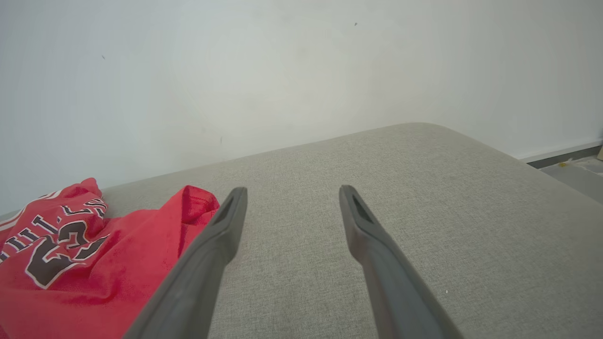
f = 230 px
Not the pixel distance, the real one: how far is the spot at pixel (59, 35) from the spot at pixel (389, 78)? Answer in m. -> 0.748 m
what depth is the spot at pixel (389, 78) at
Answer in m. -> 0.565 m
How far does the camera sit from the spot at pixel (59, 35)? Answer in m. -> 0.461 m
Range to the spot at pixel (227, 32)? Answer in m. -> 0.492 m
